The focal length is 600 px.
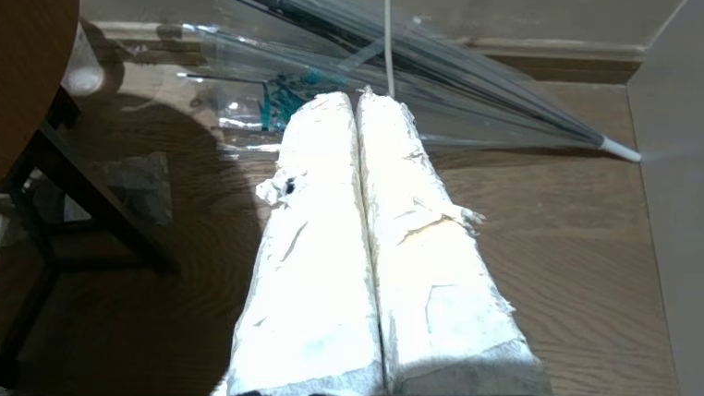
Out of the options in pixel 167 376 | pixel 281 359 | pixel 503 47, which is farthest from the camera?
pixel 503 47

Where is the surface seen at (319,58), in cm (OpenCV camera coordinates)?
(-3.8, -16.2, 68.3)

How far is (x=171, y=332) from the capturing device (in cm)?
70.8

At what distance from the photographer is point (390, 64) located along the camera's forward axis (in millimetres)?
661

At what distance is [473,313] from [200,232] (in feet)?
2.325

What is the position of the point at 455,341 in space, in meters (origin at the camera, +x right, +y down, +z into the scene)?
(0.012, 0.017, 0.076)

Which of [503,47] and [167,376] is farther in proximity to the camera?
[503,47]

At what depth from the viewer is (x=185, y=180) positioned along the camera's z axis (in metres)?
0.782

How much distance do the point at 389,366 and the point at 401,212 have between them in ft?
0.080

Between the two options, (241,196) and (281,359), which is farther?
(241,196)

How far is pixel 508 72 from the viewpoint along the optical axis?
29.50 inches

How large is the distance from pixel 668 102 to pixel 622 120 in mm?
101

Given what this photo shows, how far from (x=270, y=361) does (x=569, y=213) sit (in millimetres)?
783

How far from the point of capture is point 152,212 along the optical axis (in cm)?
76.3

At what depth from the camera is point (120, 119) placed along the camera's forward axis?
815 mm

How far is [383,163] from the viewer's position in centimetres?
10.0

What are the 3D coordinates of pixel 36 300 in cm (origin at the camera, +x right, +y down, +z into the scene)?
(-37.5, 12.2, 69.0)

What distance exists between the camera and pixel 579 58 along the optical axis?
82.8cm

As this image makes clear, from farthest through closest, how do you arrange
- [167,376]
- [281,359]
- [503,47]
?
1. [503,47]
2. [167,376]
3. [281,359]

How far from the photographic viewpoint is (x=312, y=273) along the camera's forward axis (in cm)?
8.1

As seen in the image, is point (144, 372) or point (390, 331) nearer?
point (390, 331)

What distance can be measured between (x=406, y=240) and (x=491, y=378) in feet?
0.072

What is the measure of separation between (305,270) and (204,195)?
0.718 meters
